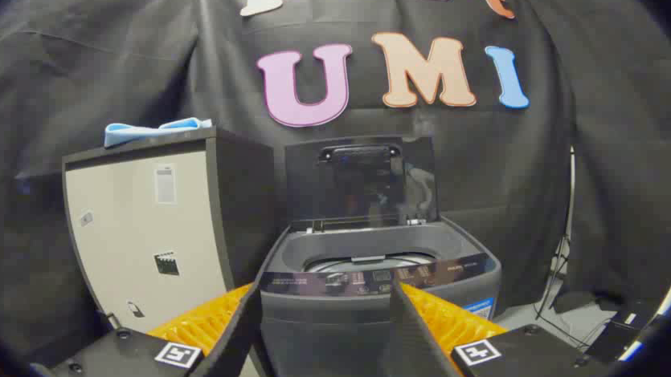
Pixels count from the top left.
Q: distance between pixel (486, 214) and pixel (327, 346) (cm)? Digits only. 71.3
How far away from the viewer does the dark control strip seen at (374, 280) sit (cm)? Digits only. 33.6
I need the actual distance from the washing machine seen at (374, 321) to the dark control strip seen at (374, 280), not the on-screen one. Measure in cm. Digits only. 6.8
